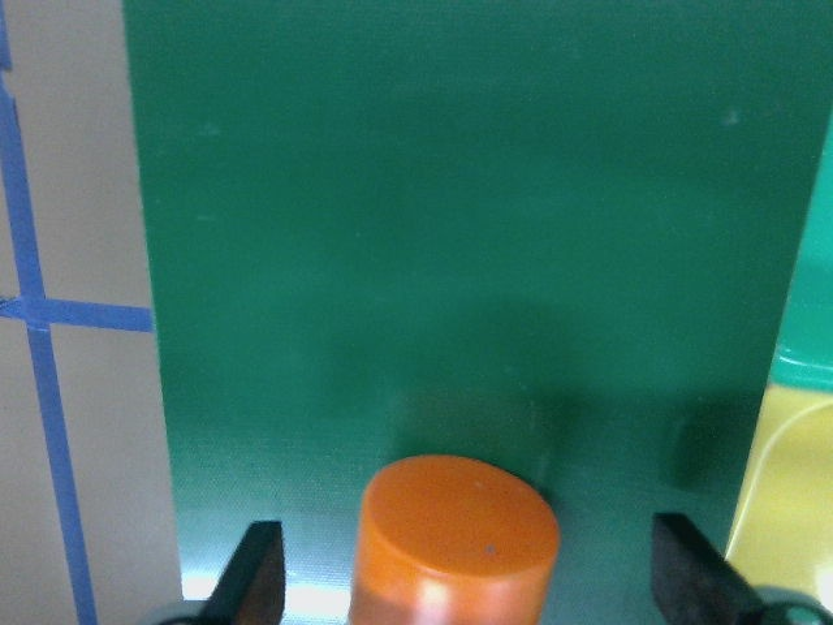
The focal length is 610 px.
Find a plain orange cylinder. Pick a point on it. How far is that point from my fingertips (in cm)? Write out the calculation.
Where the fingertips would meet: pixel (463, 530), depth ≈ 16.0 cm
Plain orange cylinder: pixel (458, 546), depth ≈ 12.9 cm
Ahead = object depth - fingertip depth = 12.9 - 16.0 = -3.1 cm
Right of the fingertips ≈ -0.3 cm
Down from the fingertips ≈ -0.8 cm
Distance = √(ahead² + right² + down²) = √((-3.1)² + (-0.3)² + (-0.8)²) = 3.2 cm
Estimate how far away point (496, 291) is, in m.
0.141
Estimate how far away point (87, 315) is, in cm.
23.6
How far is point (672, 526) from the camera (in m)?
0.135
